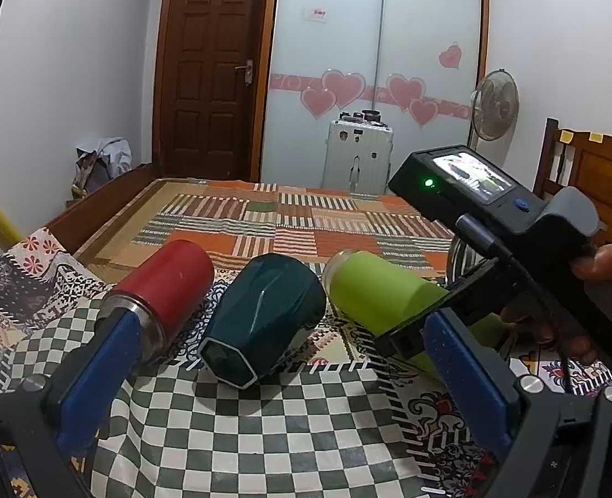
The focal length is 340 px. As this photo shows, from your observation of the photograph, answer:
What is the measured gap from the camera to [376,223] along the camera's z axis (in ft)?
3.617

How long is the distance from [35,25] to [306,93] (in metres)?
1.596

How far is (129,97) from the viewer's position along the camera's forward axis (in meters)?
2.101

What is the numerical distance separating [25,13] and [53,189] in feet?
2.844

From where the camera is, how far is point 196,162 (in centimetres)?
265.7

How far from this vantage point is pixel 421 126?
208.9cm

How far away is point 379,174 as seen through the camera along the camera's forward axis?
1.808 metres

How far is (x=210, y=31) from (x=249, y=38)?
1.062 ft

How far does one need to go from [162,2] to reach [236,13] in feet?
2.064

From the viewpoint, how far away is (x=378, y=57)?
1.886 metres

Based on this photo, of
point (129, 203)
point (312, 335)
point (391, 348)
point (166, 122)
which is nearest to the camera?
point (391, 348)

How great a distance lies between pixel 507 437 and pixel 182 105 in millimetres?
2862

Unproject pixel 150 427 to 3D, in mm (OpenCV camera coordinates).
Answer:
(-92, 112, 172)

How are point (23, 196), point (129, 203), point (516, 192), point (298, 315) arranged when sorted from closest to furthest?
point (516, 192), point (298, 315), point (129, 203), point (23, 196)

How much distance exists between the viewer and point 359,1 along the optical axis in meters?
1.718

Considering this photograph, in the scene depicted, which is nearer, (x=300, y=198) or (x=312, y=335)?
(x=312, y=335)

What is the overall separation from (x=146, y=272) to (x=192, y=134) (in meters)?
2.633

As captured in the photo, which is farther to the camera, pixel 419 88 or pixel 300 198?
pixel 419 88

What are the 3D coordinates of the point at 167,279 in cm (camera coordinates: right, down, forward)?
(-10.1, 2.4, 23.8)

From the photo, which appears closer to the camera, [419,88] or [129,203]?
[129,203]

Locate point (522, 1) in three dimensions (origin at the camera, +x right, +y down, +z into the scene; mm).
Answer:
(1386, -1449, 1361)

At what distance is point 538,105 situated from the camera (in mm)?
1465

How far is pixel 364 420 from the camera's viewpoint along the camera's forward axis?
7.92 inches
